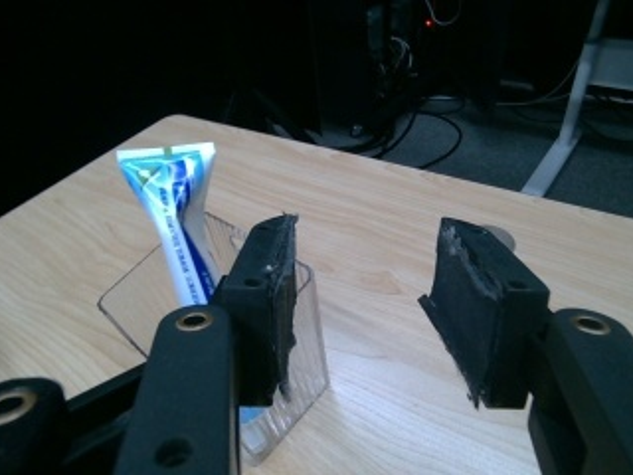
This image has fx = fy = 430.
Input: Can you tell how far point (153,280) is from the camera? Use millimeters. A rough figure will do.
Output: Around 288 mm.
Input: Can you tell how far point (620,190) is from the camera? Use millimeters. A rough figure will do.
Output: Around 1340 mm.
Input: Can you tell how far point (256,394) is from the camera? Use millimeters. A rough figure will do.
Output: Around 80 mm.
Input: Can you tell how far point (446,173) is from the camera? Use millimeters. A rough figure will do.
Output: Around 1529 mm.
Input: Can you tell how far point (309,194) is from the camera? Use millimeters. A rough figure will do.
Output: Around 487 mm.
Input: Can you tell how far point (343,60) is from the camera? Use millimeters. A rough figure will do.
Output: Around 1550 mm.
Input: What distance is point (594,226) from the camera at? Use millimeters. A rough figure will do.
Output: Depth: 385 mm.
